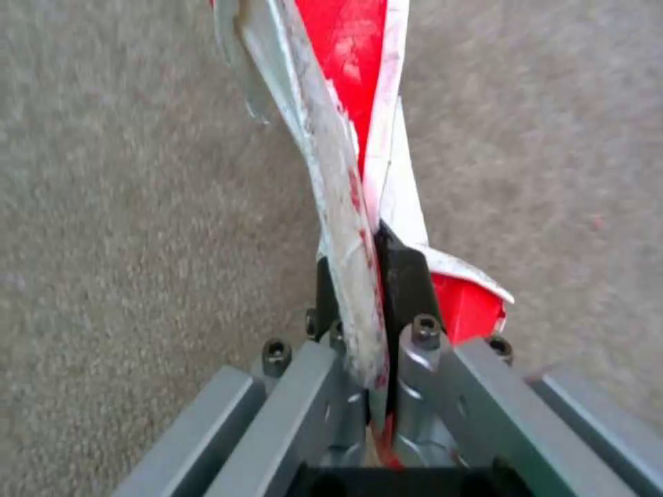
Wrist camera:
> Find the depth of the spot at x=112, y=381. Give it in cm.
16.9 centimetres.
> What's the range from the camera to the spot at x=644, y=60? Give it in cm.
27.1 centimetres.
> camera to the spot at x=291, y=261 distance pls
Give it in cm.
19.5 centimetres.
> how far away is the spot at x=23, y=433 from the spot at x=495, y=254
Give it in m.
0.267 metres.
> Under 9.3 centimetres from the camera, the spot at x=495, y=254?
No.
